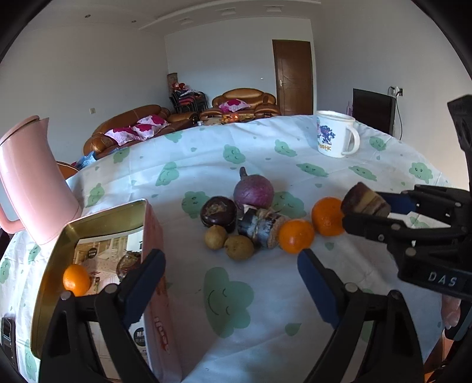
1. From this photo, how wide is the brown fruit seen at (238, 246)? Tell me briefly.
The brown fruit seen at (238, 246) measures 27mm across.
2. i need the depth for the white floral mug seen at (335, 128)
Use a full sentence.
In this image, the depth of the white floral mug seen at (335, 128) is roughly 314mm.
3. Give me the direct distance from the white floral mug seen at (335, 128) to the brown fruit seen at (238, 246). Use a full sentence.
Taking depth into account, the white floral mug seen at (335, 128) and the brown fruit seen at (238, 246) are 327mm apart.
